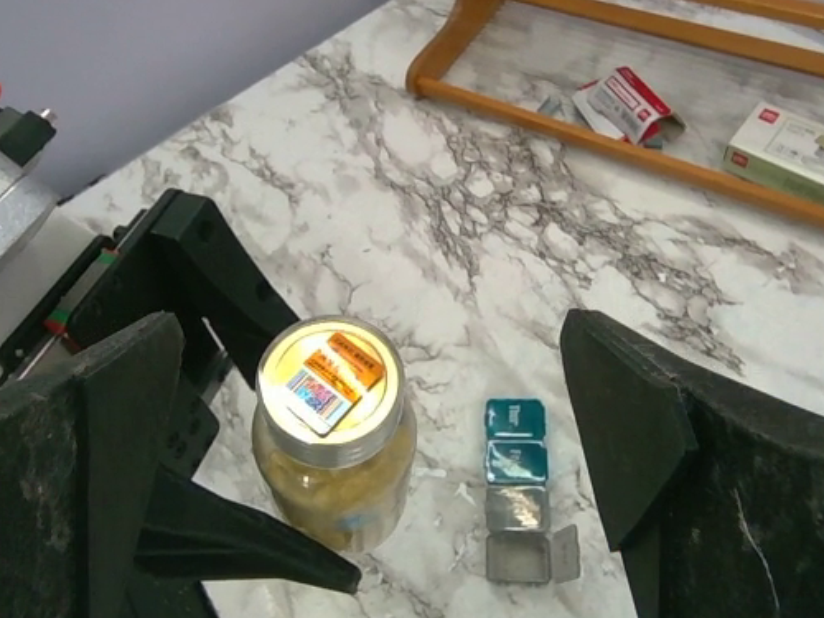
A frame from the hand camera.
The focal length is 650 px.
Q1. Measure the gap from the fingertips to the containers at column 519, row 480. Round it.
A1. 12 inches.

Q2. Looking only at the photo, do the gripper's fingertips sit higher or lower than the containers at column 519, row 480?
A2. Higher.

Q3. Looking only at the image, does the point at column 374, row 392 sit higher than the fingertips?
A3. No.

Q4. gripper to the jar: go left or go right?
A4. Left.

